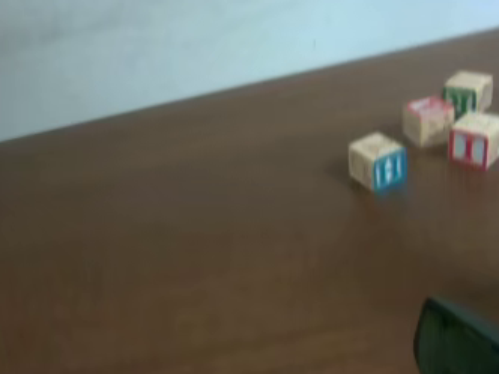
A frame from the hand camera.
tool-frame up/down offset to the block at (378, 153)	Down 9 cm
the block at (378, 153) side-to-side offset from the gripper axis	Right 15 cm
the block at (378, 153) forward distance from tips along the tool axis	27 cm
